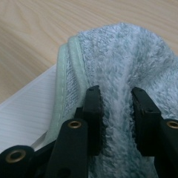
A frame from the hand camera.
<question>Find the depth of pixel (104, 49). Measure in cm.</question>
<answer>12.4</answer>
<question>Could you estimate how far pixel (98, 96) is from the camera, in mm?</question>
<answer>90</answer>
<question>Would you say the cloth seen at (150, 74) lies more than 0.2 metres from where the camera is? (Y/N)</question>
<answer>N</answer>
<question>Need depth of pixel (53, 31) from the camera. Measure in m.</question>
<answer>0.192</answer>
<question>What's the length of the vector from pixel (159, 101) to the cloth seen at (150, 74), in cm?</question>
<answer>2.2</answer>
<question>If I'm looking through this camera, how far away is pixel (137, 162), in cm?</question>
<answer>7.9</answer>
